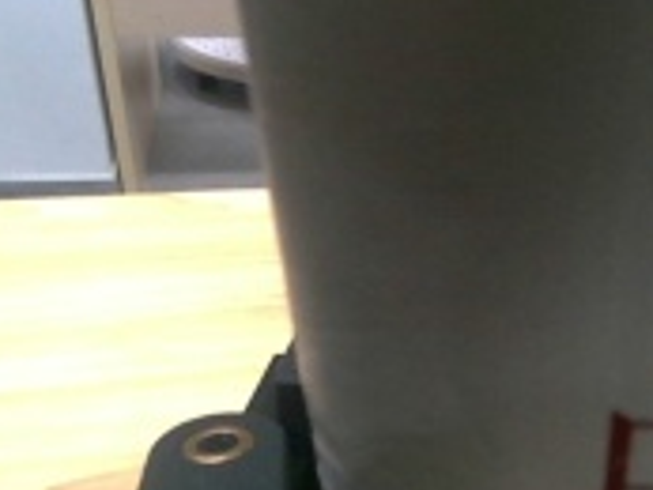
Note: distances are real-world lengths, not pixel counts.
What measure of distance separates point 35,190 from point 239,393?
125.7 centimetres

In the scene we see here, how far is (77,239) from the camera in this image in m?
0.38

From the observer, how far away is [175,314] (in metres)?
0.33

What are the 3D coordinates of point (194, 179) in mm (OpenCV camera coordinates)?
(-235, -122, 1600)

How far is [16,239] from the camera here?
377 mm

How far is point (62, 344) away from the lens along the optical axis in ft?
1.04

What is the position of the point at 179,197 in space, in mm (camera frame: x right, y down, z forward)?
(-67, -22, 407)

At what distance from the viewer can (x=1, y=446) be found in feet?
0.91

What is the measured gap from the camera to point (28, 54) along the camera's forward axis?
1.34 m

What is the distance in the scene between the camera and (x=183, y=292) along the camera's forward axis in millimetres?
345

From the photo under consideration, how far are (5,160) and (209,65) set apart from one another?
569 mm

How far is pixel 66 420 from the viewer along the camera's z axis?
0.936 ft

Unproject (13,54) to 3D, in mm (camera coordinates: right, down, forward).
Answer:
(-457, -285, 1337)

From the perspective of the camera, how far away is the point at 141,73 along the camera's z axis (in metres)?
1.64
